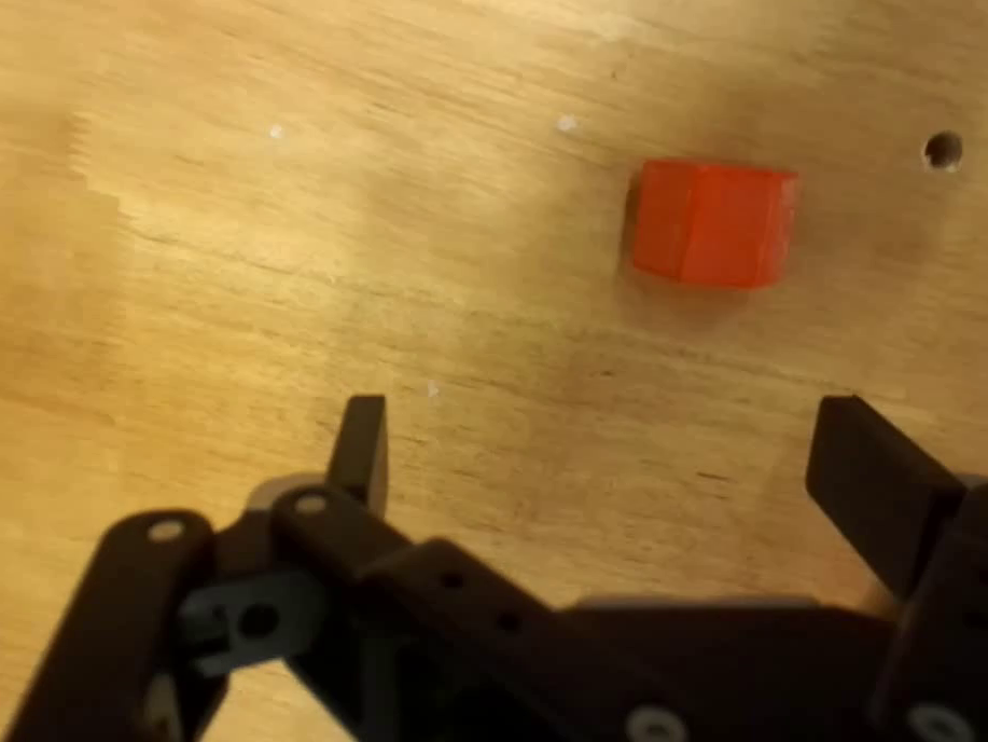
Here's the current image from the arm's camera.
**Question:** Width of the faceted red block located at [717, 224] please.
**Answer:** Approximately 40mm

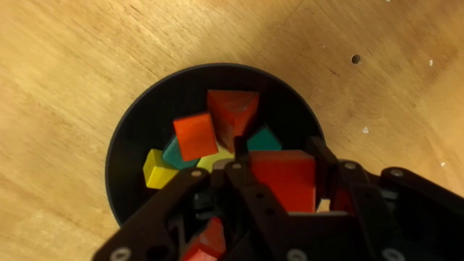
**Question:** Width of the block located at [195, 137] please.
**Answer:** Approximately 29mm

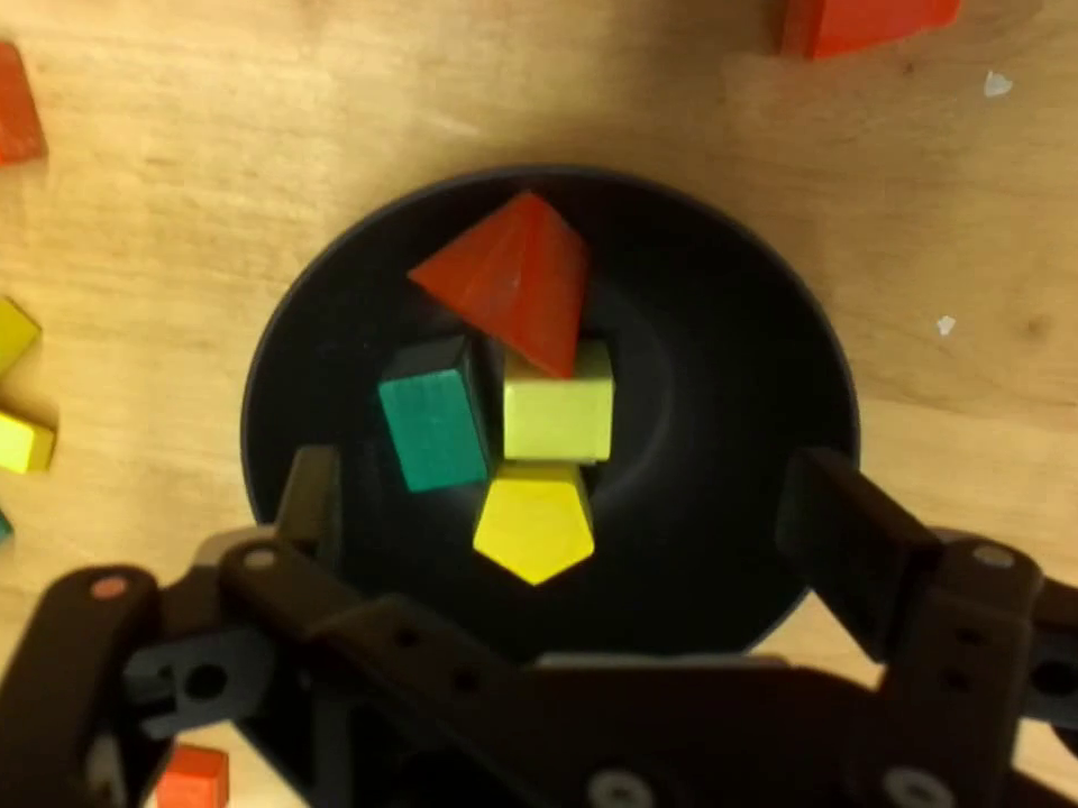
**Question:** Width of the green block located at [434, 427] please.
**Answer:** Approximately 30mm

